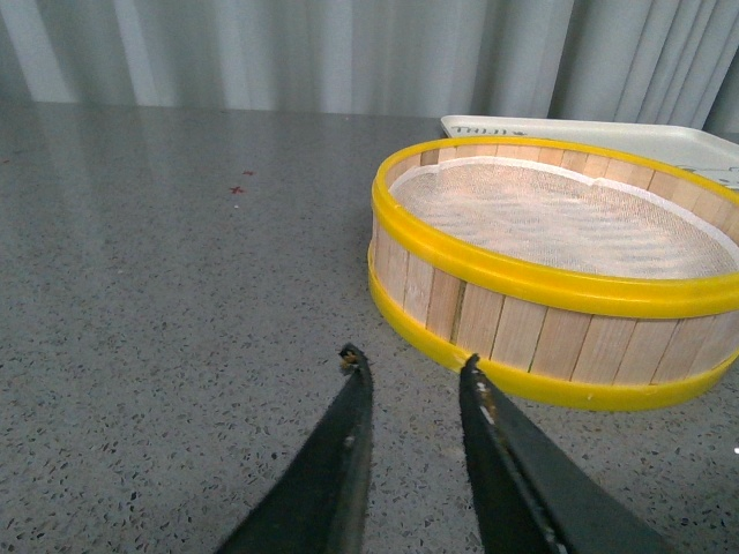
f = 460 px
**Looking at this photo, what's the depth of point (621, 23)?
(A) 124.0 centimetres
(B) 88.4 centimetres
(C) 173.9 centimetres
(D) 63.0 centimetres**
(D) 63.0 centimetres

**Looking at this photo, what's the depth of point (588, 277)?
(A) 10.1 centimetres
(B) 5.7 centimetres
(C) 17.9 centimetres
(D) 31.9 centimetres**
(C) 17.9 centimetres

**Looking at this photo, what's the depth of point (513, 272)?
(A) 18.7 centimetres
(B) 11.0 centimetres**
(A) 18.7 centimetres

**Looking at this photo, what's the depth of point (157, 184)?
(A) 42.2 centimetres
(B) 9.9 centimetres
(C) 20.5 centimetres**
(A) 42.2 centimetres

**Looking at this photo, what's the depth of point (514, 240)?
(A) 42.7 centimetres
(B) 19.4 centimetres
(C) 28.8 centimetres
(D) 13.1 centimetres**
(C) 28.8 centimetres

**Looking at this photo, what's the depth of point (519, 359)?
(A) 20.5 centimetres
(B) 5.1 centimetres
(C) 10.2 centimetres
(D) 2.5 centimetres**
(A) 20.5 centimetres

